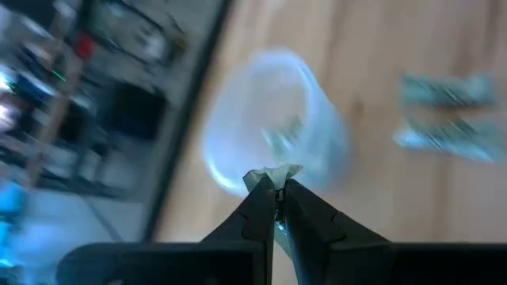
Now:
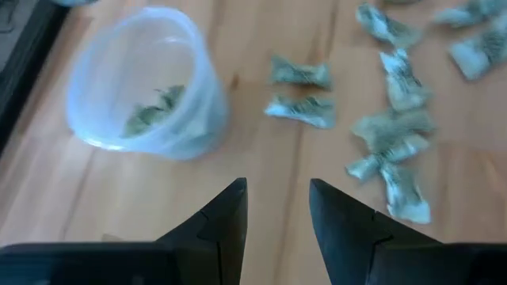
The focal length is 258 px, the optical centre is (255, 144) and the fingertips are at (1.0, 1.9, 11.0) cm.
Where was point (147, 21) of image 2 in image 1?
[264, 66]
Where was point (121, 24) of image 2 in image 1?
[244, 70]
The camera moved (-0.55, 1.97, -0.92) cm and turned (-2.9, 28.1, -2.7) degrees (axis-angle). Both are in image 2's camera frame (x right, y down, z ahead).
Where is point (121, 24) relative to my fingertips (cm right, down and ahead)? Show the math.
In image 1: (244, 70)
Lens distortion: small, but the shift is too small to rely on once the turn is undone
Depth ≈ 18.6 cm
Right of the camera ≈ -9.8 cm
Down from the camera ≈ -8.8 cm
From the fingertips = (right, down, depth) − fingertips = (-9.8, -8.8, 18.6) − (1.0, 1.9, 11.0) = (-10.8, -10.7, 7.6) cm
Is that point where the fingertips would close? no
